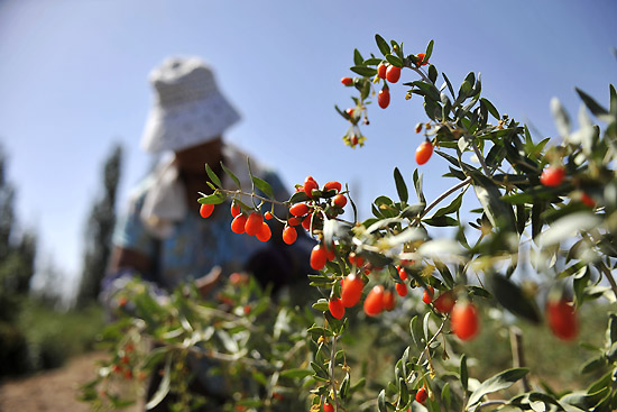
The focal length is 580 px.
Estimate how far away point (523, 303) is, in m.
0.255
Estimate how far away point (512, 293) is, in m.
0.259
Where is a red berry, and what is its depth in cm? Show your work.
Location: (562, 319)
Edge pixels: (555, 301), (570, 339)
Apparent size = √((570 - 555)² + (339 - 301)²) = 41 px
True size ≈ 1.8 cm
Depth = focal length × true size / apparent size = 580 × 1.8 / 41 = 25.5 cm
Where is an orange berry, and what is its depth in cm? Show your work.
Location: (464, 320)
Edge pixels: (462, 302), (467, 339)
Apparent size = √((467 - 462)² + (339 - 302)²) = 37 px
True size ≈ 1.7 cm
Depth = focal length × true size / apparent size = 580 × 1.7 / 37 = 26.6 cm
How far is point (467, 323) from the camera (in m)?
0.266
